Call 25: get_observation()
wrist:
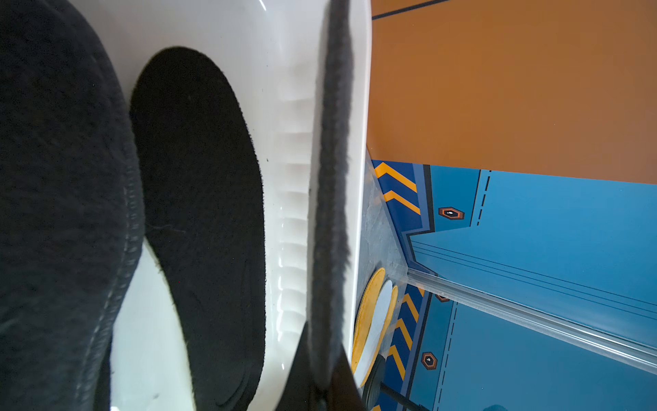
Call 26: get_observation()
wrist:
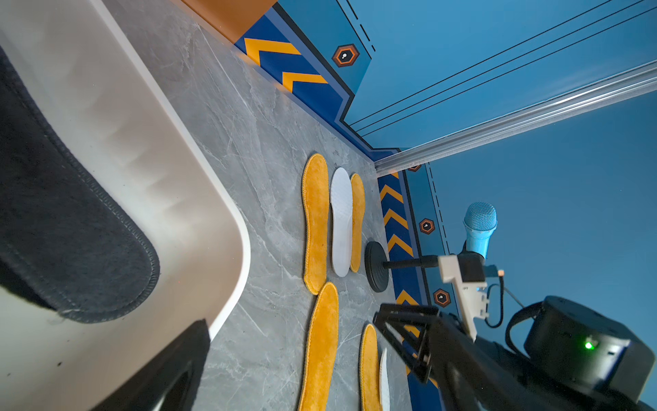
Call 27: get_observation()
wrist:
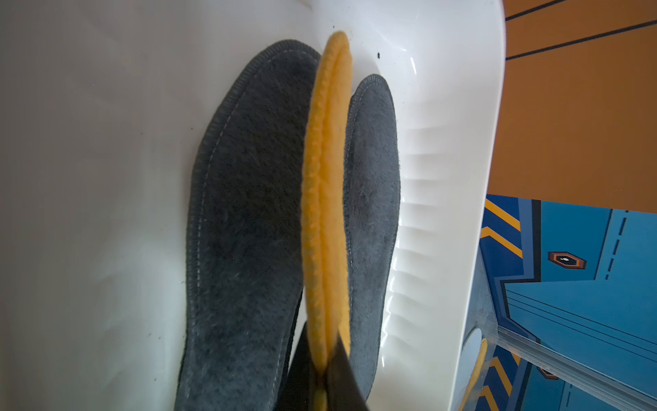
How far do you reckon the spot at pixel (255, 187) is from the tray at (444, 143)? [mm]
Close to 169 mm.
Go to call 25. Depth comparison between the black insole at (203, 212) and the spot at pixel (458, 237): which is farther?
The spot at pixel (458, 237) is further.
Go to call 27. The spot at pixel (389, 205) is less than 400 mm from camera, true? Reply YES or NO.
YES
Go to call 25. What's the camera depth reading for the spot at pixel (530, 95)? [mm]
About 214 mm.
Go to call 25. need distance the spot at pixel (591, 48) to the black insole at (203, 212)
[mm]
Best guess: 295 mm.
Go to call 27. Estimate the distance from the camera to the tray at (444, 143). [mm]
Estimated at 201 mm.
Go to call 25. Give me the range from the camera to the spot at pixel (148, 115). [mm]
Maybe 102 mm.
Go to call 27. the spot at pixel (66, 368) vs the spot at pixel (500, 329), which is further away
The more distant is the spot at pixel (500, 329).
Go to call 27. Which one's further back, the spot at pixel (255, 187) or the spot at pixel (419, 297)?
The farther one is the spot at pixel (419, 297).
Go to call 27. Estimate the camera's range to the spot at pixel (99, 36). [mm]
I'd say 87 mm.
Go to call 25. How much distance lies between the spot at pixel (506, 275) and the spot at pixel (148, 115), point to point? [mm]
Looks like 713 mm.
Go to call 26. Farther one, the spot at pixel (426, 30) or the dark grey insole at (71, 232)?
Farther: the spot at pixel (426, 30)
